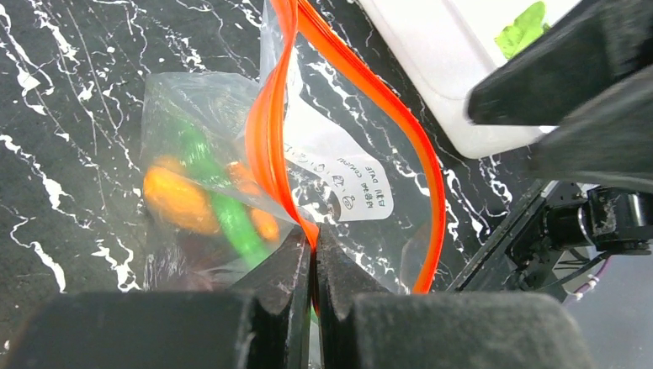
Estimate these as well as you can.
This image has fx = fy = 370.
The point at 510,13 is how far from the camera?
A: 59.8 centimeters B: 115.8 centimeters
-> A
The point at 156,256 is how far from the camera?
A: 22.9 centimeters B: 33.5 centimeters C: 49.1 centimeters
-> B
The point at 330,74 is how far from the camera?
A: 26.2 centimeters B: 46.1 centimeters
-> B
